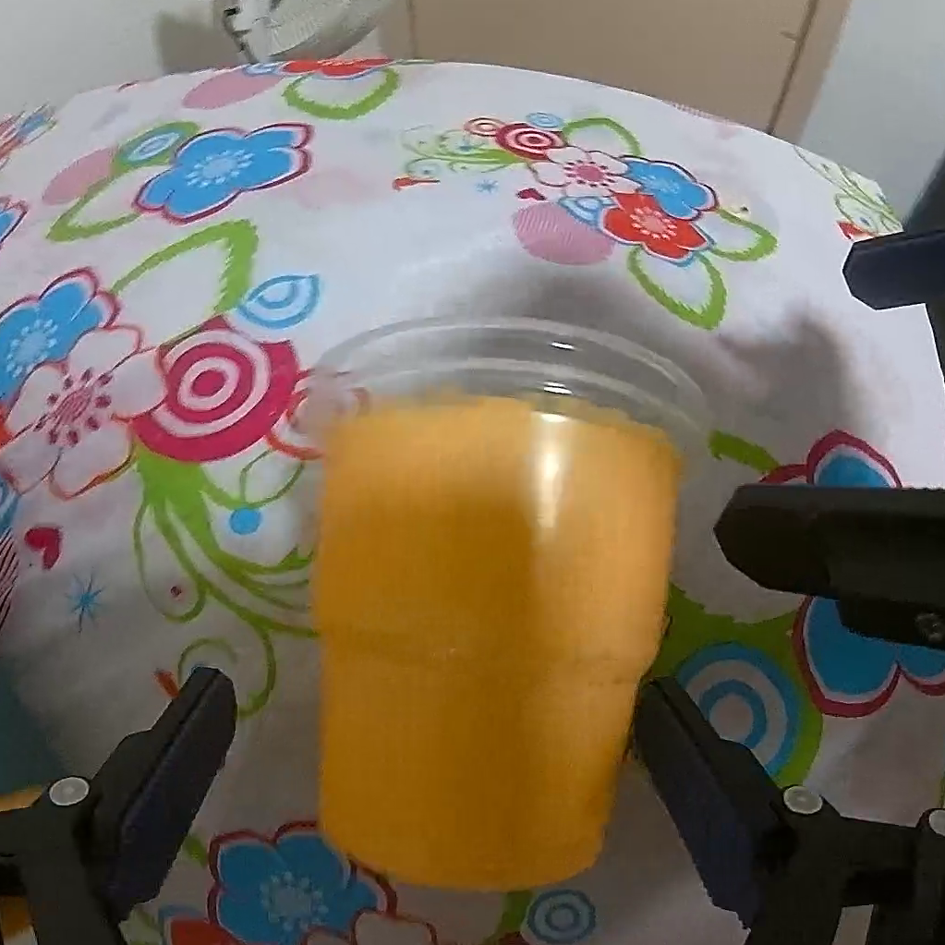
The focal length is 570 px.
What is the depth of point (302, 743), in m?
0.126
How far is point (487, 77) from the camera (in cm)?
22.8
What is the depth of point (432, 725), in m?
0.075
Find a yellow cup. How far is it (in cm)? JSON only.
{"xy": [505, 463], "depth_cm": 7.5}
